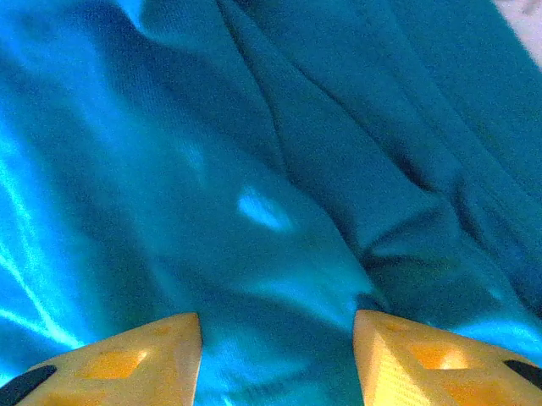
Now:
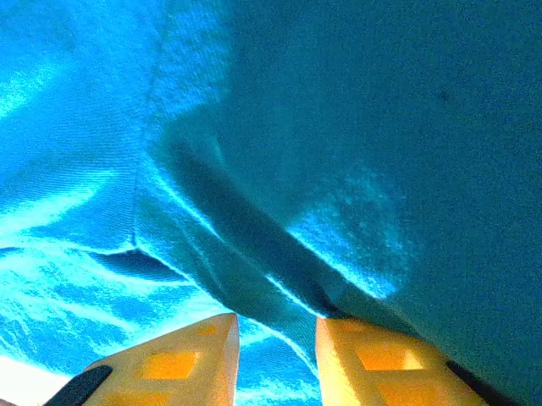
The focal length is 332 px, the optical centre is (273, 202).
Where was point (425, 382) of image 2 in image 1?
on the gripper
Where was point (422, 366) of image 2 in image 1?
on the gripper
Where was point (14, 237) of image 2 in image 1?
out of view
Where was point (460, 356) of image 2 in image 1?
on the gripper
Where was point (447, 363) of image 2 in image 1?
on the gripper
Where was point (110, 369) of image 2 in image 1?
on the gripper
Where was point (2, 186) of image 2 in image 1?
out of view
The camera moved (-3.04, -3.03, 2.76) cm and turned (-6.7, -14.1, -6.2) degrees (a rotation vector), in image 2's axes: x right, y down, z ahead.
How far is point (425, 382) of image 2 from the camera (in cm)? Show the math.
In image 1: it moves with the camera, so can't triangulate
Depth ≈ 5.9 cm
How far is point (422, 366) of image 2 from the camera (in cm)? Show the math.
In image 1: it moves with the camera, so can't triangulate
Depth ≈ 6.3 cm
